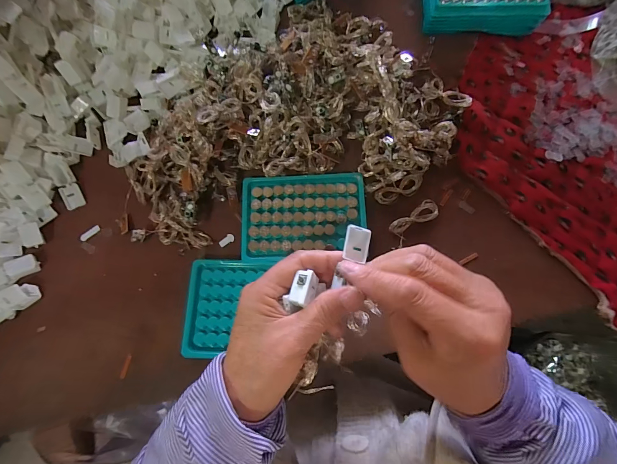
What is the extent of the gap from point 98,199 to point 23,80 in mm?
152

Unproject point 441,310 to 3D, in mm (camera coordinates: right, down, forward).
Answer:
(76, 44, 173)

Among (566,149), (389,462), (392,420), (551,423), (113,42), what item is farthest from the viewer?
(113,42)

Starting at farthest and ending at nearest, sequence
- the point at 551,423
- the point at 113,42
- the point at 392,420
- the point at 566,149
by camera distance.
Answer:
1. the point at 113,42
2. the point at 566,149
3. the point at 392,420
4. the point at 551,423

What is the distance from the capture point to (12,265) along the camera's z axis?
1.082ft

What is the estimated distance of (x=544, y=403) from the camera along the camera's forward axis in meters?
0.211

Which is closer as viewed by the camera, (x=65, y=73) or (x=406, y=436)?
(x=406, y=436)

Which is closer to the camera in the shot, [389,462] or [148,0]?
[389,462]

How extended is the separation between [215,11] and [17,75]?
23.8cm

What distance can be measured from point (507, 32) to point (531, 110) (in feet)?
0.350

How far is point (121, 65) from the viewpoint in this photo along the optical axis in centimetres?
37.2

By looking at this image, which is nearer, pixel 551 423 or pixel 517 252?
pixel 551 423

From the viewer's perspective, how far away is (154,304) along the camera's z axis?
1.097ft

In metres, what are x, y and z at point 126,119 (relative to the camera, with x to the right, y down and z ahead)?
(-0.217, -0.134, 0.363)

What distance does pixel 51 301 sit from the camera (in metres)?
0.334

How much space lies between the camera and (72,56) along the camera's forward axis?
363 millimetres

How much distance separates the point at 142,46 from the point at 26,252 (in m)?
0.276

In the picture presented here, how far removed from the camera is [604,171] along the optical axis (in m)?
0.331

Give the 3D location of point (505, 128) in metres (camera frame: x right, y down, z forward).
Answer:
(0.222, -0.116, 0.343)

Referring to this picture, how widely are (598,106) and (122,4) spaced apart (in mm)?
572

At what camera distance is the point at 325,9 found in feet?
1.297

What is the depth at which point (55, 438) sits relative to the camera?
69.2cm

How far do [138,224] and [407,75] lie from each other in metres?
0.350
